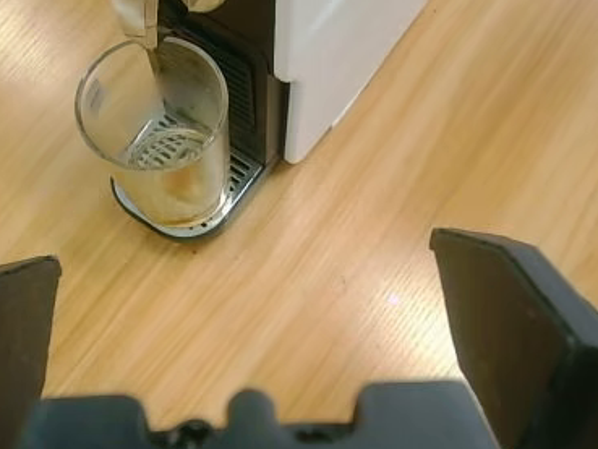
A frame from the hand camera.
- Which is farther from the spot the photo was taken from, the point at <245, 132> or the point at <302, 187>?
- the point at <302, 187>
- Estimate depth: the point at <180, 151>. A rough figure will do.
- 31 cm
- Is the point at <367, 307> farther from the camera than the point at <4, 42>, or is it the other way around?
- the point at <4, 42>
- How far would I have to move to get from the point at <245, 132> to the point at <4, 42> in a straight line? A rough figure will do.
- 22 cm
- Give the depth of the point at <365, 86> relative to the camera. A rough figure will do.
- 38 cm
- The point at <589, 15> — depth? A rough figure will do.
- 41 cm
